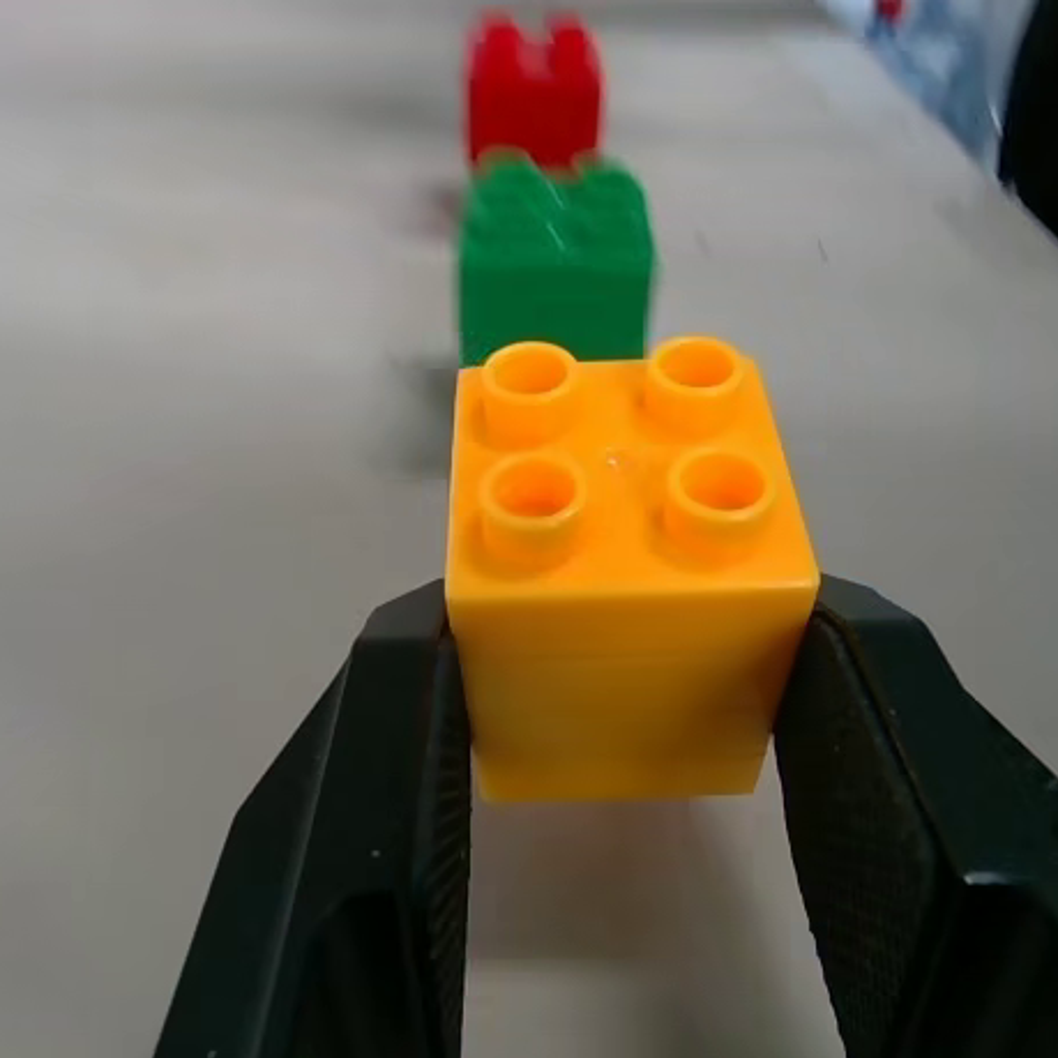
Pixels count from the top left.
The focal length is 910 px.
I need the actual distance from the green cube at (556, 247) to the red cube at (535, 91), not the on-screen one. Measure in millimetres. My estimate is 86 mm.
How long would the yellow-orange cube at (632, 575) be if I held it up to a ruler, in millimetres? About 46 mm, I think.
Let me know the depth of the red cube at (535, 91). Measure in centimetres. Roughly 19.4 cm.
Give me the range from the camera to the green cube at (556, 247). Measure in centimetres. I'd estimate 12.9 cm.
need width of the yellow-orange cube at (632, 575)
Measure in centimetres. It measures about 3.2 cm.
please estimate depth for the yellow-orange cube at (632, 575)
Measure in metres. It's about 0.079 m away.
